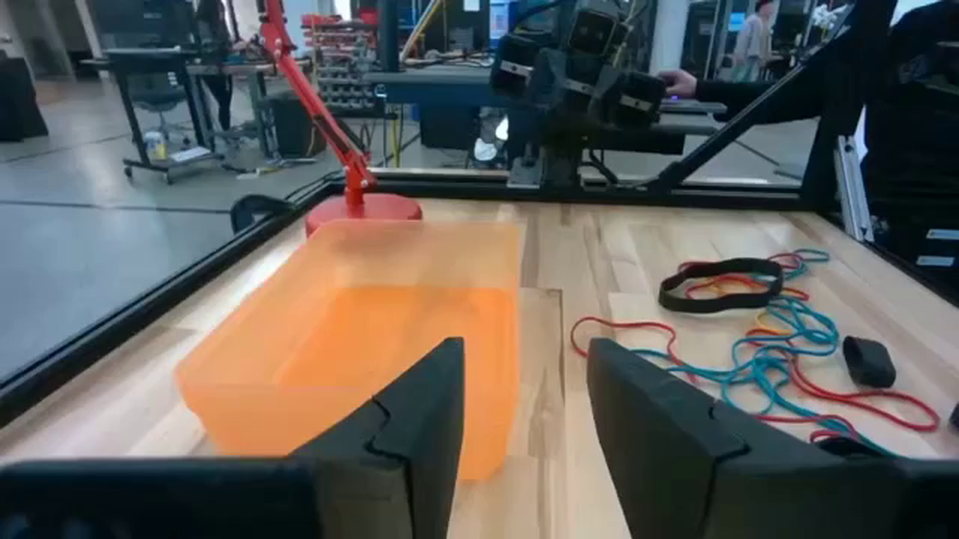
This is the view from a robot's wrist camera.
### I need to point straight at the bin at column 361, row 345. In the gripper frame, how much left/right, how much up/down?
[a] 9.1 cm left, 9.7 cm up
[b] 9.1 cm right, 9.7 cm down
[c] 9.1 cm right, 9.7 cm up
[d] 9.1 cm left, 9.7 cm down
d

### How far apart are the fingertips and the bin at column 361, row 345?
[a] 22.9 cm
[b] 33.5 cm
a

